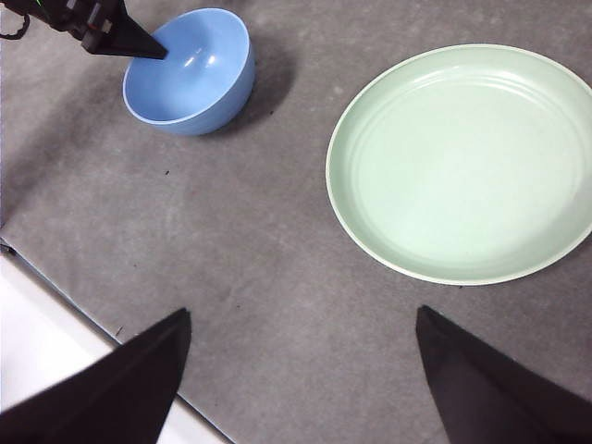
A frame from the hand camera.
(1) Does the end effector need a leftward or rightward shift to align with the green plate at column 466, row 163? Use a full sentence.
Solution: Measured against the claw, the green plate at column 466, row 163 lies right.
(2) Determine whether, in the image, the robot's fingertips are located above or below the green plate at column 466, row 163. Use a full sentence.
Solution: The robot's fingertips appear below the green plate at column 466, row 163 in the image.
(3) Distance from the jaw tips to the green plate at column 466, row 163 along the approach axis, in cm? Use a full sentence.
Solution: Moving straight along its axis, the tool tip reaches the level of the green plate at column 466, row 163 after 21.8cm.
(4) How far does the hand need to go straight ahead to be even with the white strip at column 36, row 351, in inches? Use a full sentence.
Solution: Looking down the gripper's axis, the fingertips are behind the white strip at column 36, row 351 by 8.5in.
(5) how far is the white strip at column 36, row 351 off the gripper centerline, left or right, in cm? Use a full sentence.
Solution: The left-right offset of the white strip at column 36, row 351 with respect to the end effector is 24.9cm to the left.
